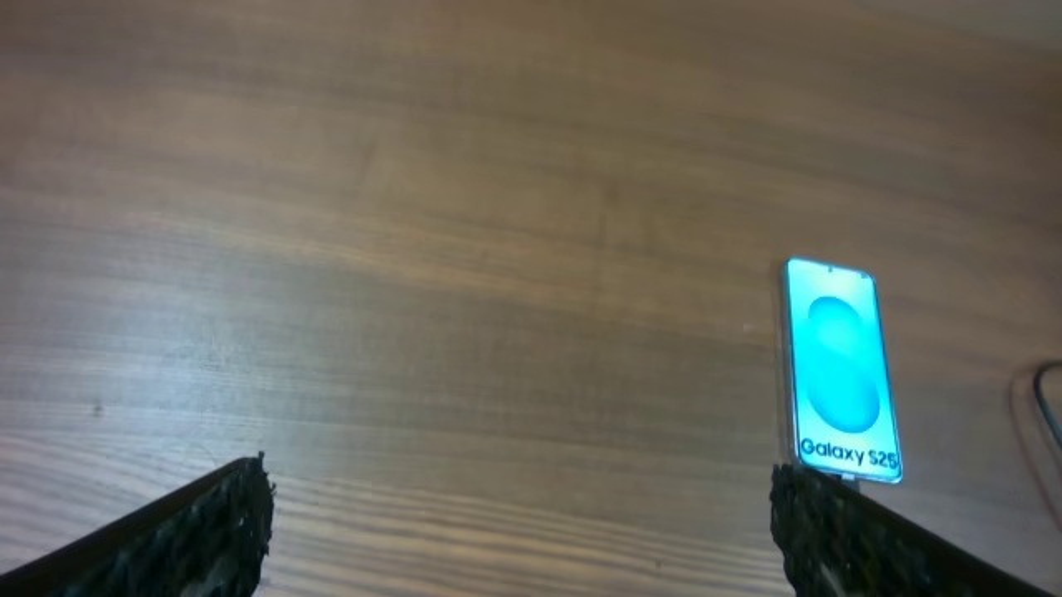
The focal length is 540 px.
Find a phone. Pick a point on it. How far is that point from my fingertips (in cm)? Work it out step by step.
Where the fingertips would meet: pixel (526, 490), depth ≈ 9.5 cm
Phone: pixel (847, 438), depth ≈ 33.5 cm
Ahead = object depth - fingertip depth = 33.5 - 9.5 = 24.0 cm
Right of the fingertips ≈ 19.9 cm
Down from the fingertips ≈ 5.4 cm
Distance = √(ahead² + right² + down²) = √(24.0² + 19.9² + 5.4²) = 31.6 cm
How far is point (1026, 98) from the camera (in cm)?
52.6
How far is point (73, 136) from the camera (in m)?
0.334
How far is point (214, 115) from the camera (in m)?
0.359
